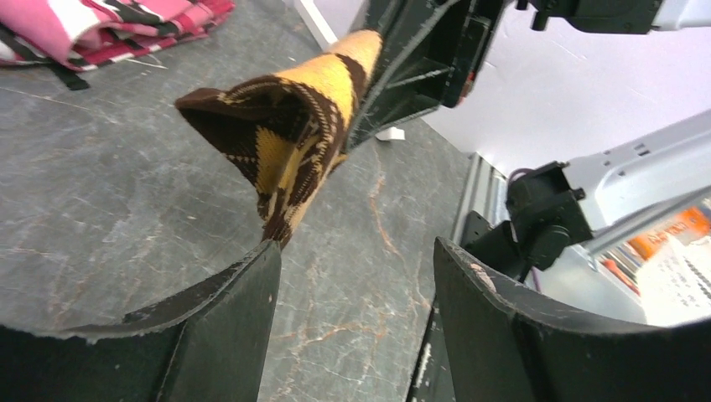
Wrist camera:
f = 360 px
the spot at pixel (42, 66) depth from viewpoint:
292 millimetres
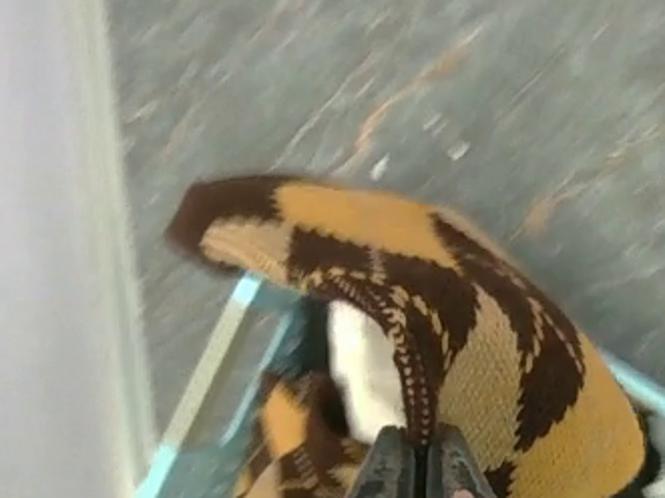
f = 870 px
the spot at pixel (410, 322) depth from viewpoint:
136 millimetres
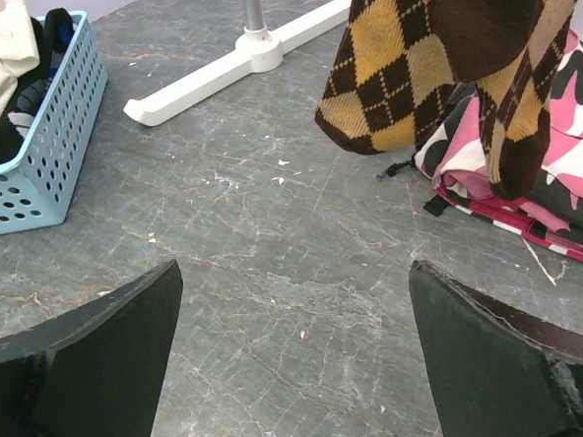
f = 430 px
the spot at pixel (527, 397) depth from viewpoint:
72 millimetres
